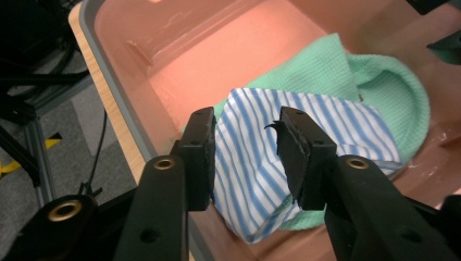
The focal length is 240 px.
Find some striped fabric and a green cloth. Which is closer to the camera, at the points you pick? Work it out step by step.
Striped fabric: pixel (253, 206), depth ≈ 15.1 cm
Green cloth: pixel (372, 79), depth ≈ 19.1 cm
Compare the depths: 15.1 < 19.1
Closer to the camera: striped fabric
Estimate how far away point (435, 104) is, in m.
0.177
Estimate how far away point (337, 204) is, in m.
0.072
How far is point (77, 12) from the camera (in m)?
0.328
